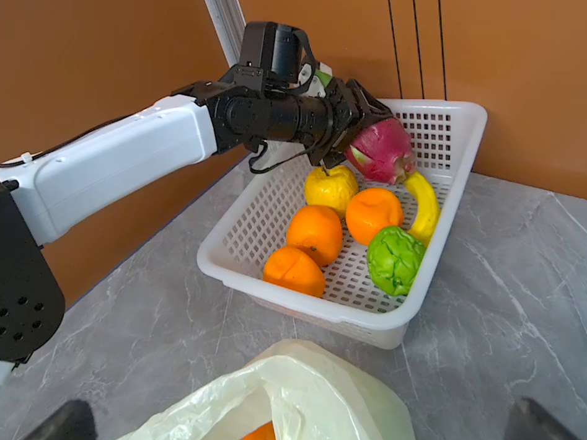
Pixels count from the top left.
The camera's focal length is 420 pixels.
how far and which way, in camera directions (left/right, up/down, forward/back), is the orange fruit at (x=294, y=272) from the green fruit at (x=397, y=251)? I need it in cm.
11.4 cm left, then 2.6 cm down, then 2.2 cm forward.
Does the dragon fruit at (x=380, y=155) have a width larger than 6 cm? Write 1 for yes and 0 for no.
1
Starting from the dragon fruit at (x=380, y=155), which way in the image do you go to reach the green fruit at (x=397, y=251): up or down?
Down.
